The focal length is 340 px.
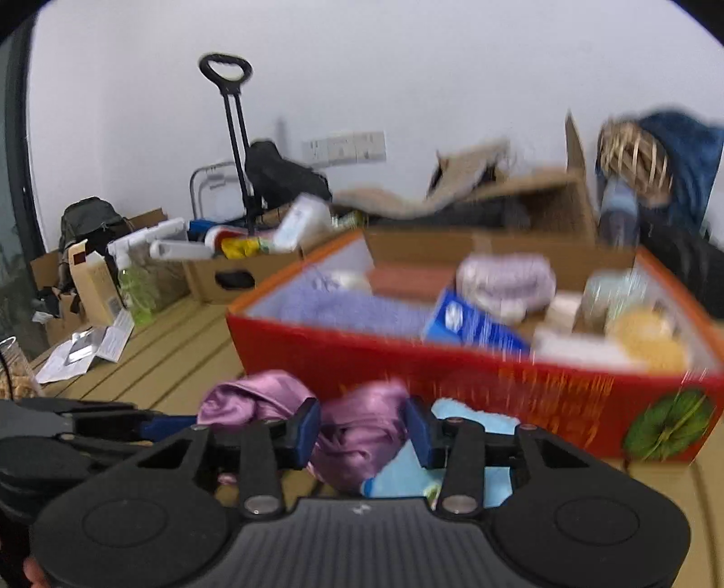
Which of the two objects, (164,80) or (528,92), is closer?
(528,92)

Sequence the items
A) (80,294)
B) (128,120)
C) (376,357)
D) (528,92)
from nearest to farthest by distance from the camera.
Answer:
(376,357) < (80,294) < (528,92) < (128,120)

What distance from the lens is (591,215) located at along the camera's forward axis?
412 mm

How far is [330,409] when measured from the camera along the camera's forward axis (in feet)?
0.517

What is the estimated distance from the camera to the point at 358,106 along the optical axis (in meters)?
0.795

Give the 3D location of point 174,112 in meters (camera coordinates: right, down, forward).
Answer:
(-0.729, -0.832, 0.955)

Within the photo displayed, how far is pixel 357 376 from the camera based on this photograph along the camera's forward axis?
0.615 ft

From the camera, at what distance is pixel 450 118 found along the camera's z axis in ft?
2.404

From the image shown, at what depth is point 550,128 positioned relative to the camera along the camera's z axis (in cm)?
64.4

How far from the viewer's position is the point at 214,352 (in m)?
0.325

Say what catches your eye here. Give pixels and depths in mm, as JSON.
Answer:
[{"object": "lilac towel", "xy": [353, 312], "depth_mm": 246}]

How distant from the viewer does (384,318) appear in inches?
9.45

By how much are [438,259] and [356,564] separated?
1.154ft

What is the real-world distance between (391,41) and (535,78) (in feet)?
1.284

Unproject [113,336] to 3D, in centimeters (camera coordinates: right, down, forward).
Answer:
(-33.8, 1.3, 36.6)

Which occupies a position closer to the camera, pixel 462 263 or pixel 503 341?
pixel 503 341

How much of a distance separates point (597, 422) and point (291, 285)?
0.245 meters

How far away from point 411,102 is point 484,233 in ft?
2.102
